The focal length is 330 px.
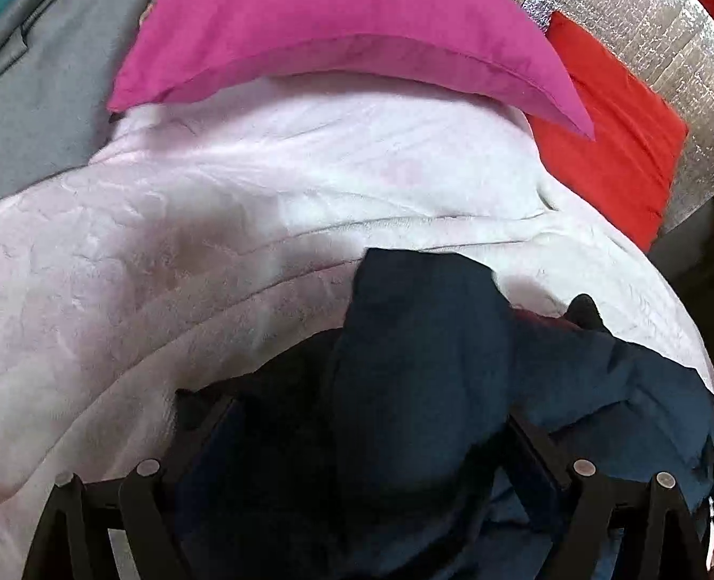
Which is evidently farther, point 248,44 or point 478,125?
point 478,125

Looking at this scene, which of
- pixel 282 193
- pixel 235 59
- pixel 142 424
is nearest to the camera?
pixel 142 424

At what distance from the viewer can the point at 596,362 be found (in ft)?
0.38

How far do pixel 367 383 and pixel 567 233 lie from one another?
0.994 ft

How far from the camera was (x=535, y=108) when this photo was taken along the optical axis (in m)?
0.26

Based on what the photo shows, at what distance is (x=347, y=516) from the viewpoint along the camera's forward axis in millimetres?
77

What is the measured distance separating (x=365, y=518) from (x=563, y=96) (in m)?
0.34

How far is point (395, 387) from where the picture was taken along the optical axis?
90 millimetres

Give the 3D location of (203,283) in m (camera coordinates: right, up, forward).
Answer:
(-0.076, 0.004, 0.148)

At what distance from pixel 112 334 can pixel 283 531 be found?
11.2 centimetres

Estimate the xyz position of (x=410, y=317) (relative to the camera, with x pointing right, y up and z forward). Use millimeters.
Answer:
(17, -9, 100)

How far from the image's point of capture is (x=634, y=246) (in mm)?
363

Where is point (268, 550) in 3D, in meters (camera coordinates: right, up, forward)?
(-0.027, -0.077, 0.072)

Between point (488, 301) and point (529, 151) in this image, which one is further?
point (529, 151)

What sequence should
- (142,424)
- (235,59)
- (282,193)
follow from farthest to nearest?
(282,193) → (235,59) → (142,424)

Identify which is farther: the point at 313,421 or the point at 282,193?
the point at 282,193

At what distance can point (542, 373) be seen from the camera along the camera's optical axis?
0.374 ft

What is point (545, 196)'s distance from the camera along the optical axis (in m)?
0.29

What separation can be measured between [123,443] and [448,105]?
31.6 centimetres

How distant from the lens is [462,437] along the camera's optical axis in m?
0.09

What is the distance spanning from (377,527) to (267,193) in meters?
0.19

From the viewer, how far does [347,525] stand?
2.94 inches

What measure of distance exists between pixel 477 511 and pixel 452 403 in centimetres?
3.7
